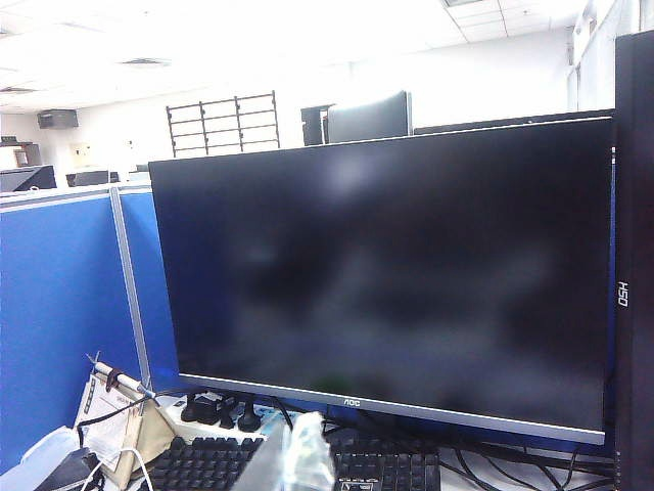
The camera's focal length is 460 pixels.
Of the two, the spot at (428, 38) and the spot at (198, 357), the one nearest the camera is the spot at (198, 357).
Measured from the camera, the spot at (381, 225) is 58.9 centimetres away.
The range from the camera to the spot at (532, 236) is 52.3 centimetres.
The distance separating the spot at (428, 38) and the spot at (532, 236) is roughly 605.1 centimetres.
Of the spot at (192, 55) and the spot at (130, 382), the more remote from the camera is the spot at (192, 55).
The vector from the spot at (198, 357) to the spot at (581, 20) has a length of 586.5 centimetres.
